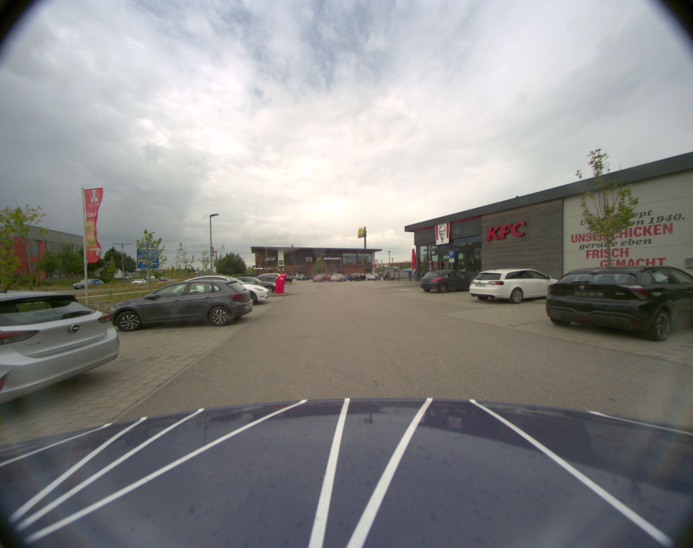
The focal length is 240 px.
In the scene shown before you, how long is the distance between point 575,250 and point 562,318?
37.5 ft

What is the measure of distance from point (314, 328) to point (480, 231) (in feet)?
57.6

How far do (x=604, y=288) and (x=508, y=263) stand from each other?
13.1 metres

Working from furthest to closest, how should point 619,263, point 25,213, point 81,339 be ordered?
1. point 619,263
2. point 25,213
3. point 81,339

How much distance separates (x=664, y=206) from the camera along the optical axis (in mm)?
10698

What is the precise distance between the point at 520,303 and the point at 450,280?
5.57m

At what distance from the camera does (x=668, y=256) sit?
34.9 feet

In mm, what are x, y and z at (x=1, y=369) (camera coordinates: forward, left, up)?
(2615, 3719, -995)

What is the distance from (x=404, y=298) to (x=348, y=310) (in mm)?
5110

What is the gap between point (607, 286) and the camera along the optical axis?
5.44 meters

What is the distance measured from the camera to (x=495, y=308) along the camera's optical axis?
33.2ft

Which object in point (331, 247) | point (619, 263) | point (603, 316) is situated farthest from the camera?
point (331, 247)

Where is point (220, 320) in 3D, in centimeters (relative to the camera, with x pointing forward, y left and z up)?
(736, 385, -131)

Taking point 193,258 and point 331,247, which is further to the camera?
point 331,247

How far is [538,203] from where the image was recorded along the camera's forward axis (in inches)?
599

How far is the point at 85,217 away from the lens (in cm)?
1323

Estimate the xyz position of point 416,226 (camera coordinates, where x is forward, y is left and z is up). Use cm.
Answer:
(2656, -747, 545)

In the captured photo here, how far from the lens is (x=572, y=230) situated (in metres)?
13.8

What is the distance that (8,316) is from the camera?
116 inches

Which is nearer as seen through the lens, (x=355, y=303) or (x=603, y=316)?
(x=603, y=316)

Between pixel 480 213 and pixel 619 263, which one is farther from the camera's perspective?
pixel 480 213

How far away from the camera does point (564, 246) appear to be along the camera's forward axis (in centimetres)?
1415

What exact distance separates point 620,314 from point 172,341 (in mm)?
10287
